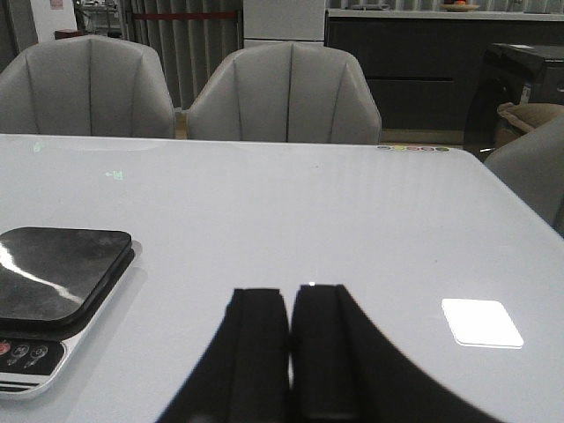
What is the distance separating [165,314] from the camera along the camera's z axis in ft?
1.300

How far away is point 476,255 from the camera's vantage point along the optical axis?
49.7 cm

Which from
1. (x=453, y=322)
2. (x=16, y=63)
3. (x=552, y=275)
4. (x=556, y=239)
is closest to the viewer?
(x=453, y=322)

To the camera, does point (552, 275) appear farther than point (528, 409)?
Yes

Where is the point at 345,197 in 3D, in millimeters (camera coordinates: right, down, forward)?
(96, -5, 636)

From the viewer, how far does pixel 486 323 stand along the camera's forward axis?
1.288 feet

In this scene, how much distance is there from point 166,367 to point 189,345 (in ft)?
0.089

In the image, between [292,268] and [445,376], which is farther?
[292,268]

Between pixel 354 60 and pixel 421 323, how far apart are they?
859mm

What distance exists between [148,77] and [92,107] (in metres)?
0.193

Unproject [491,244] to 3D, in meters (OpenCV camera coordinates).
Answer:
(0.252, 0.052, 0.520)

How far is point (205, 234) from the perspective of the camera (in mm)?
530

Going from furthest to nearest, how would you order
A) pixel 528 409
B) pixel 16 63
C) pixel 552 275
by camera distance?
pixel 16 63 > pixel 552 275 > pixel 528 409

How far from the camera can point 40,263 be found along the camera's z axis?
401 millimetres

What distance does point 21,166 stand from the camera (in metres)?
0.730

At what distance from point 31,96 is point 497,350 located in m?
1.174

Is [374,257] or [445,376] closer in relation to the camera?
[445,376]

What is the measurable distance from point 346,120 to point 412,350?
2.534 feet

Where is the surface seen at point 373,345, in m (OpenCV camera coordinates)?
(0.019, 0.029, 0.088)

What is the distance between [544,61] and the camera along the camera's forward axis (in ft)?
5.077

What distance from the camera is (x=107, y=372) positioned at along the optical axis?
33.3cm

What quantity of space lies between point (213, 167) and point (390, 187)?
0.295 meters

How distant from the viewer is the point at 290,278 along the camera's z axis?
45.1cm
